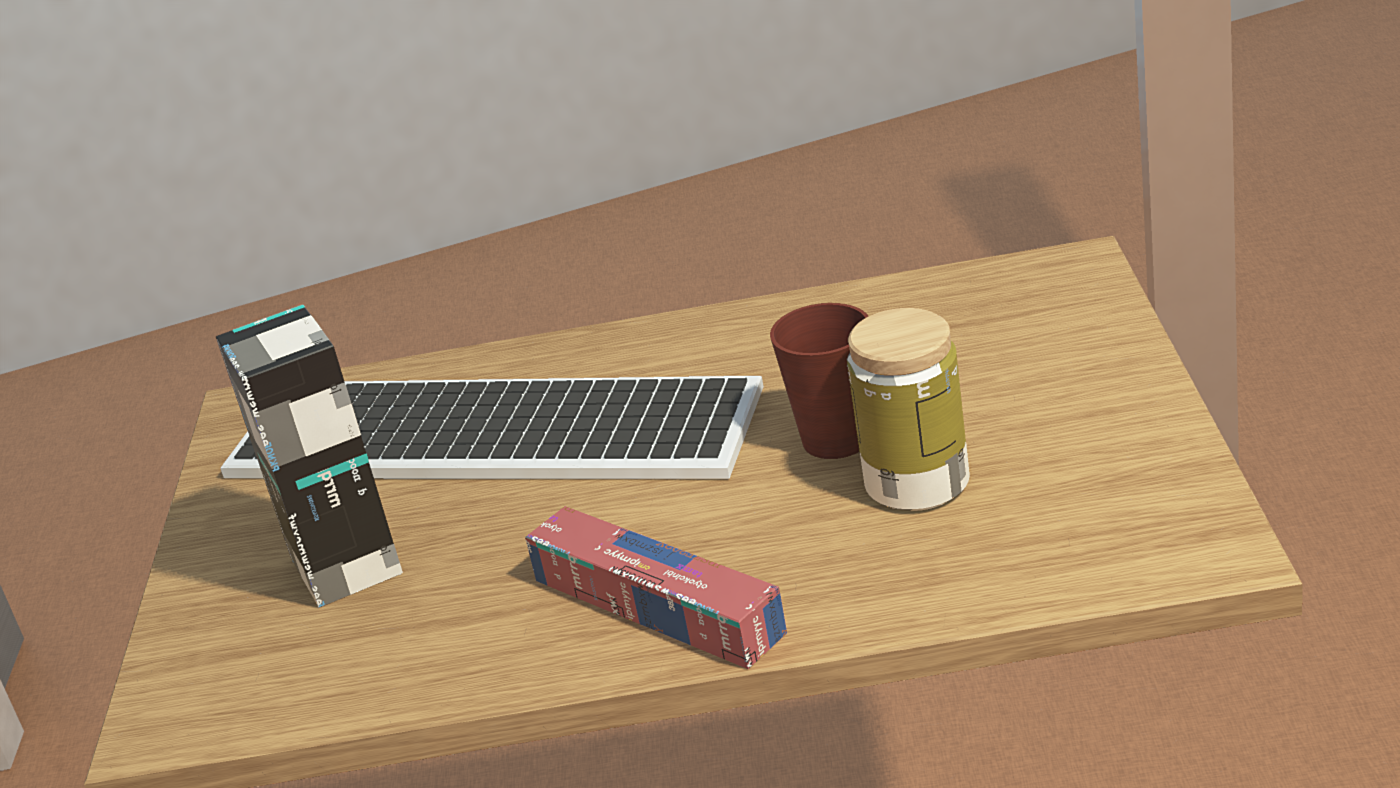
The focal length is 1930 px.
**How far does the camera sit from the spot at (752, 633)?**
Approx. 4.2 feet.

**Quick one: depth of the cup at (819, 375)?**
Approx. 4.7 feet.

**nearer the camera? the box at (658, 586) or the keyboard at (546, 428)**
The box.

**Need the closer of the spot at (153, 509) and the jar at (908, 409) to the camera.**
The jar at (908, 409).

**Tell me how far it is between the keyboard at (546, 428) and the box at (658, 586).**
Approx. 0.9 feet.

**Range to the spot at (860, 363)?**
Approx. 4.4 feet.

